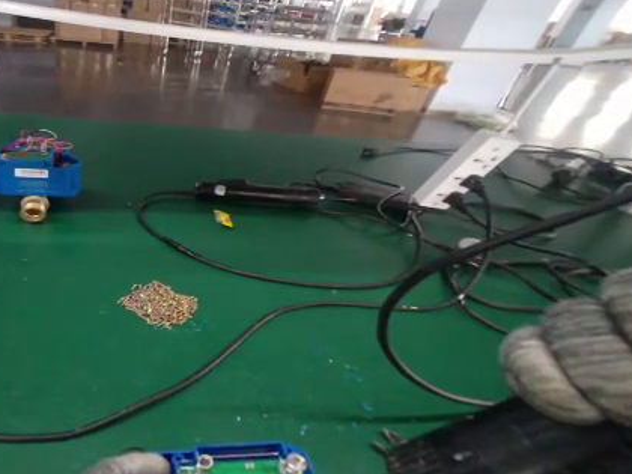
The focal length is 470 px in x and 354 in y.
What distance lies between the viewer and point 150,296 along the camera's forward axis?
1.582ft

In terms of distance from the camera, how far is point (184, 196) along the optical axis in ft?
2.358

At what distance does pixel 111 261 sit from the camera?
530 mm

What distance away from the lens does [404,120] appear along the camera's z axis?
20.685ft

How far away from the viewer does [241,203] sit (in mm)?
783

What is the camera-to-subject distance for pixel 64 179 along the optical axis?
1.848ft
